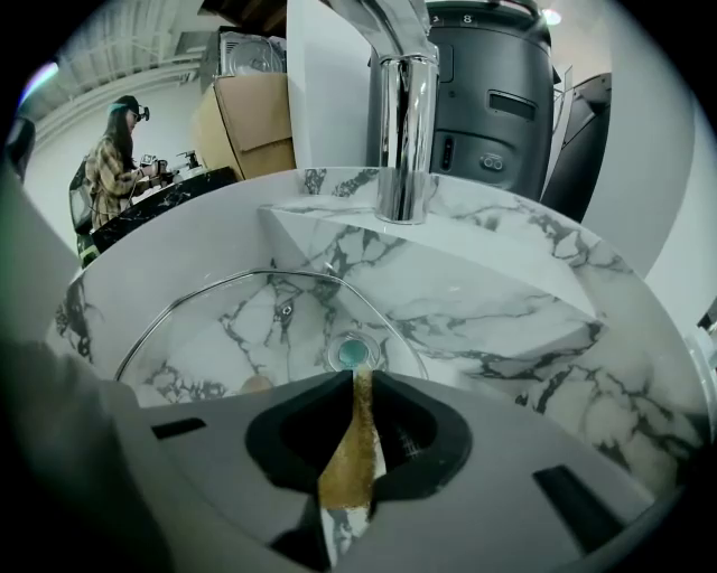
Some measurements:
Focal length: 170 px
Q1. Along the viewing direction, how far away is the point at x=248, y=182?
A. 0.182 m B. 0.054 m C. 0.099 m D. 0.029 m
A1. A.

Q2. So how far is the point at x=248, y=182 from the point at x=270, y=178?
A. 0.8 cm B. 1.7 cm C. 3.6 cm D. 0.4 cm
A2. C.

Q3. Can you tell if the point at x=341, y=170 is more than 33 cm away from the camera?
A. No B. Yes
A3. A.

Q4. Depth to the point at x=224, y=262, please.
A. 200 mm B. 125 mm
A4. A.

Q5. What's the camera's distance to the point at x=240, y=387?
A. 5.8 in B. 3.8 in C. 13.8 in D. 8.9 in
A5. A.

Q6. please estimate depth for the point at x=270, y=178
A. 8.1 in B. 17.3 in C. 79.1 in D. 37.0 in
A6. A.

